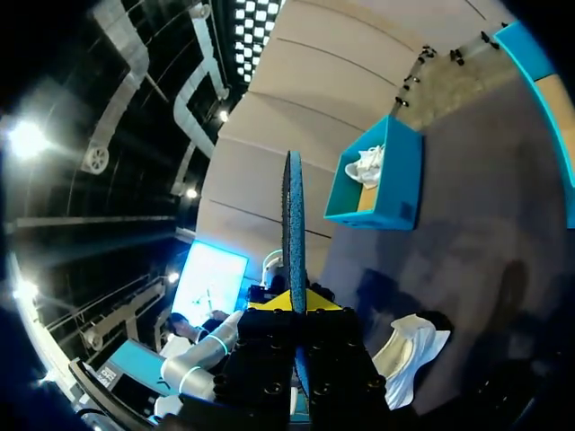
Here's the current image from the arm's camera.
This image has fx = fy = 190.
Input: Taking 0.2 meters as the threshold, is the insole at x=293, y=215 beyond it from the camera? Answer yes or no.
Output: No
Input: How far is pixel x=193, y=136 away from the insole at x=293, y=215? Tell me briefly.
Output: It's about 5.94 meters.
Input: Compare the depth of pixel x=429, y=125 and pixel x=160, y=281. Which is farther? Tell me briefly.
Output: Pixel x=160, y=281 lies farther out.
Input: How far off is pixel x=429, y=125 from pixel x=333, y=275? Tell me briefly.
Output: approx 0.72 meters
